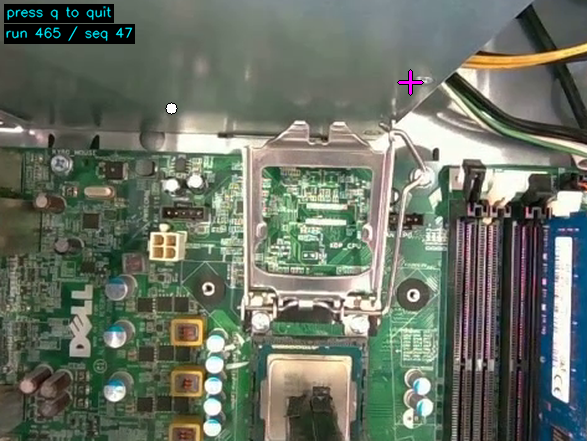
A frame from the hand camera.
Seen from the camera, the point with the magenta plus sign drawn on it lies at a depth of 0.119 m.
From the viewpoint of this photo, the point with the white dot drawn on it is 0.150 m away.
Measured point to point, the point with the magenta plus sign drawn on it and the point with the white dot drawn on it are 0.073 m apart.
